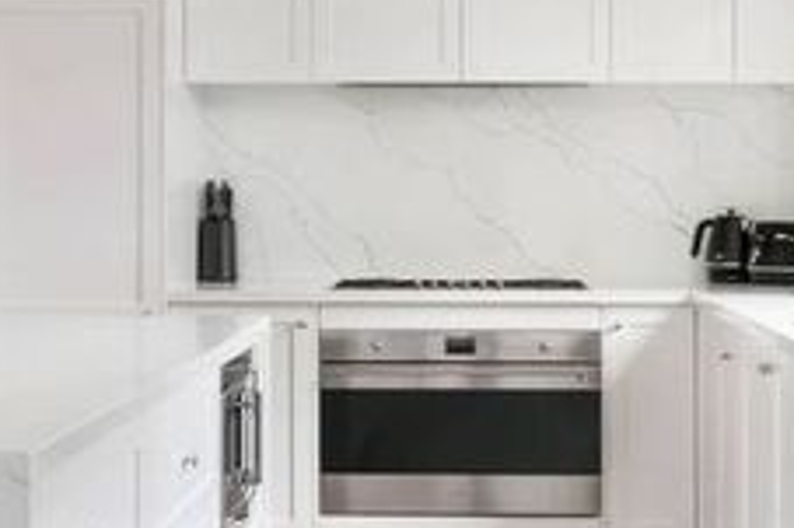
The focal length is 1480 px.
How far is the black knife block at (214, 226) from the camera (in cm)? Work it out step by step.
Edges: (217, 179), (217, 287)
Actual size: about 36.2 cm
Apparent size = 287 - 179 = 108 px
Depth = focal length * actual size / apparent size = 1480 * 36.2 / 108 = 496.1 cm
